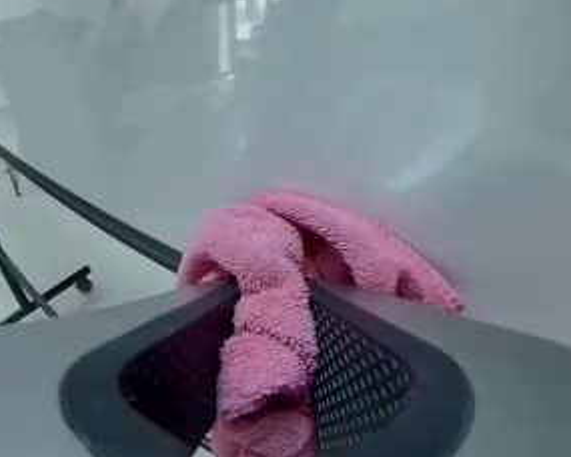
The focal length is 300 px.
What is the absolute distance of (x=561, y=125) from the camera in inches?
2.69

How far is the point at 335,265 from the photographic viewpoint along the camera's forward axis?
0.122 metres

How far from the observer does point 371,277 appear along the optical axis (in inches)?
4.61

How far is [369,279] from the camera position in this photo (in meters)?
0.117

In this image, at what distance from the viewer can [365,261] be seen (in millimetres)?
116
